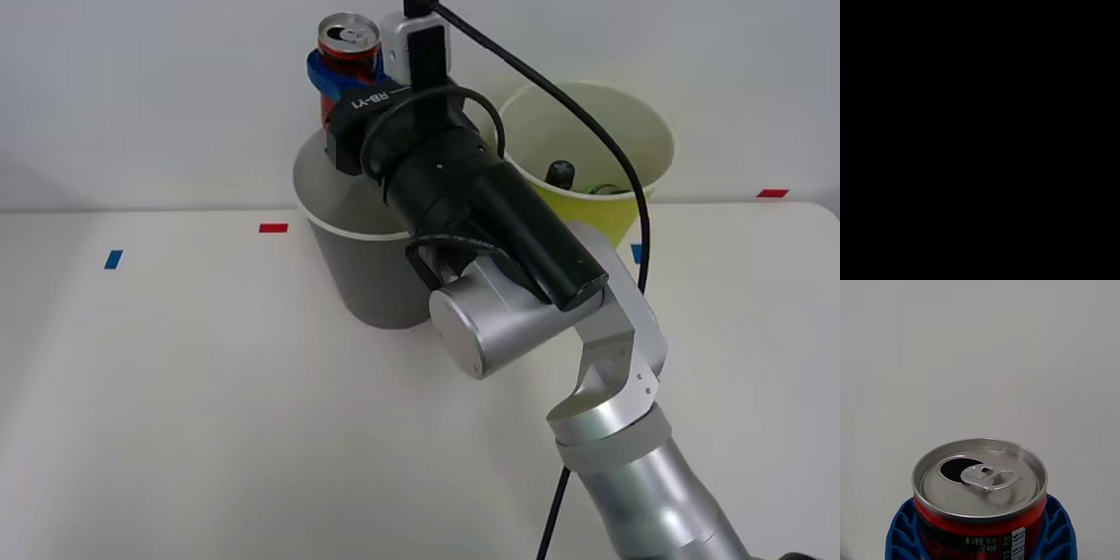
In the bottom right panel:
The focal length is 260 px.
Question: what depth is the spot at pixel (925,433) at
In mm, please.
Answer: roughly 349 millimeters

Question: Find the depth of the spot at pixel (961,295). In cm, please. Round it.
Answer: roughly 27 centimeters

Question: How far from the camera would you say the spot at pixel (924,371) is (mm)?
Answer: roughly 321 millimeters

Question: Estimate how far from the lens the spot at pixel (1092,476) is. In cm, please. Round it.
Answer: roughly 24 centimeters

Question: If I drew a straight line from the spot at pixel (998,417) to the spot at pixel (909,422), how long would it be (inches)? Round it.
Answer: roughly 6 inches

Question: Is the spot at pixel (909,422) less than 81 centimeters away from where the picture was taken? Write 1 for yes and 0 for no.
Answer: 1

